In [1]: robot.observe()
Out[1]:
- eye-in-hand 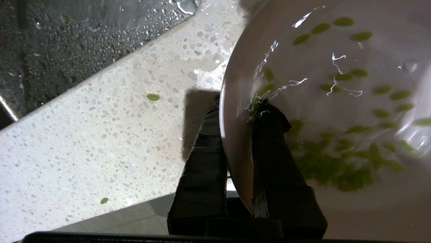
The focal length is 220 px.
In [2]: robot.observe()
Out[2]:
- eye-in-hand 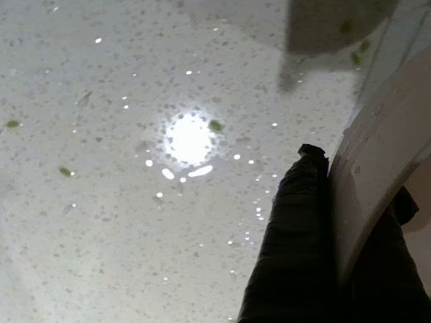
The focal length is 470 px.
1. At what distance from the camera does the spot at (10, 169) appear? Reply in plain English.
The spot at (10, 169) lies at roughly 0.337 meters from the camera.
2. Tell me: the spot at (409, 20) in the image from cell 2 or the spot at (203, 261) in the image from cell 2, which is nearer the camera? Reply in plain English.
Of the spot at (409, 20) in the image from cell 2 and the spot at (203, 261) in the image from cell 2, the lower depth value goes to the spot at (409, 20) in the image from cell 2.
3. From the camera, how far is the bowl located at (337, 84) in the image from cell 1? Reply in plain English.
From the lens, the bowl located at (337, 84) in the image from cell 1 is about 0.128 meters away.
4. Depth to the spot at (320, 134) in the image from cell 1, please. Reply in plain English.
The camera is separated from the spot at (320, 134) in the image from cell 1 by 0.139 meters.
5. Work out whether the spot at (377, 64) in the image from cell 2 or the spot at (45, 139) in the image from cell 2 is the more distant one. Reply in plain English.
Between the spot at (377, 64) in the image from cell 2 and the spot at (45, 139) in the image from cell 2, the more distant from the lens is the spot at (45, 139) in the image from cell 2.
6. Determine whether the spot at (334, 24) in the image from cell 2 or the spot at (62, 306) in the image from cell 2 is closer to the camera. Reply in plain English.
Between the spot at (334, 24) in the image from cell 2 and the spot at (62, 306) in the image from cell 2, the one that comes first in depth is the spot at (334, 24) in the image from cell 2.
